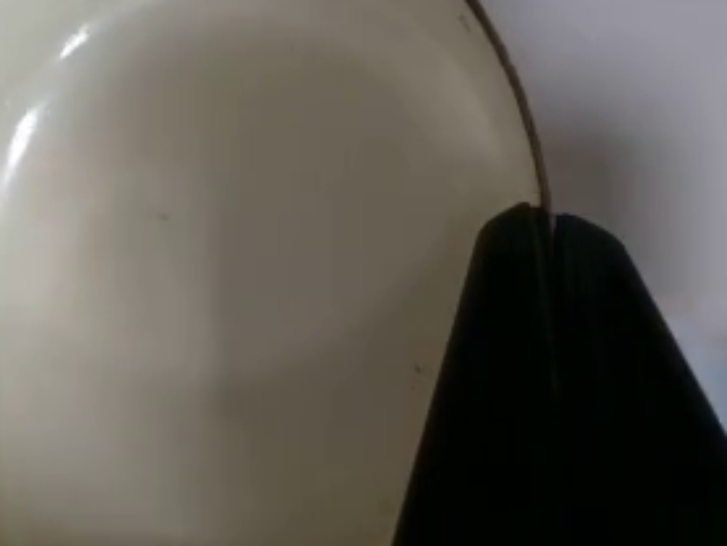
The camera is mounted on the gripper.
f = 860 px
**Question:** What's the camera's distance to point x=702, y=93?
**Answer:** 0.225 m

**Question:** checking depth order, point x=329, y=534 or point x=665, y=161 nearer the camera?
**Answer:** point x=329, y=534

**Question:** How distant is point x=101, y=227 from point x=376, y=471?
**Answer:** 0.083 m

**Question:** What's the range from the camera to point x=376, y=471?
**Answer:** 0.179 m

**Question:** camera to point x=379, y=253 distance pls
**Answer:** 0.181 m

